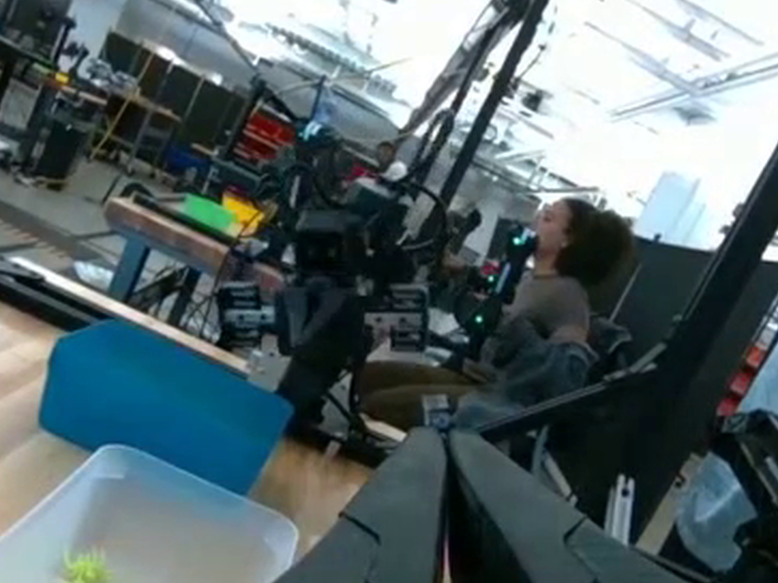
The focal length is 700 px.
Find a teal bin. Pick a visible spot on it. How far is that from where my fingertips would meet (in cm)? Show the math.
Where the fingertips would meet: pixel (450, 466), depth ≈ 11.0 cm
Teal bin: pixel (140, 395), depth ≈ 51.5 cm
Forward = object depth − fingertip depth = 51.5 − 11.0 = 40.5 cm
Right of the fingertips ≈ -19.2 cm
Down from the fingertips ≈ 1.9 cm
Straight-line distance = √(forward² + right² + down²) = √(40.5² + (-19.2)² + 1.9²) = 44.9 cm
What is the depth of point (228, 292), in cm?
61.4
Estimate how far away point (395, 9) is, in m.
4.775
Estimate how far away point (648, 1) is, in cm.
424.5
